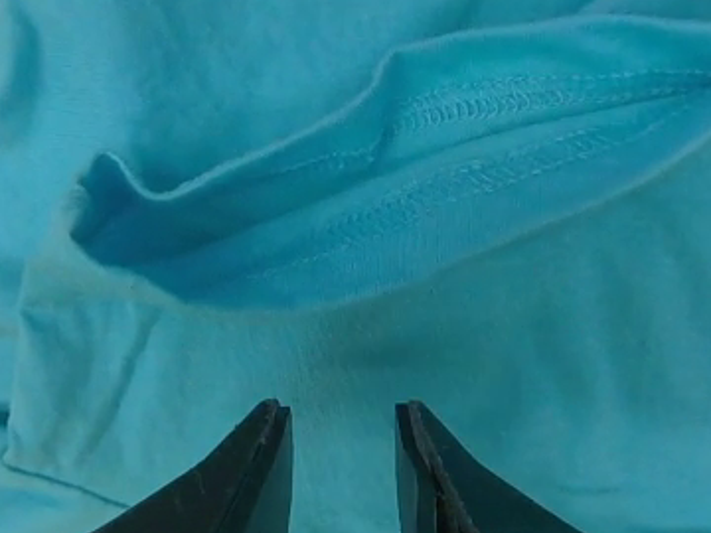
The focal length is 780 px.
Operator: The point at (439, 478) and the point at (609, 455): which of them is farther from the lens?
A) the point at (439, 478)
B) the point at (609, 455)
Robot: B
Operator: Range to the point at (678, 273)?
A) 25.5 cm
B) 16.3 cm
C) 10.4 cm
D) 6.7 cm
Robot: B
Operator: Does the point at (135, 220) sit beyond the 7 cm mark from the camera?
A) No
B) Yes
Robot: B
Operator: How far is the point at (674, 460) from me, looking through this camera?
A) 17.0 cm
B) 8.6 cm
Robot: A
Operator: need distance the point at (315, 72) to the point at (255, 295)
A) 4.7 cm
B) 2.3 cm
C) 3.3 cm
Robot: A
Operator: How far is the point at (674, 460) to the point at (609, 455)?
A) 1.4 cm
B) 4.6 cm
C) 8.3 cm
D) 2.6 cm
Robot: A
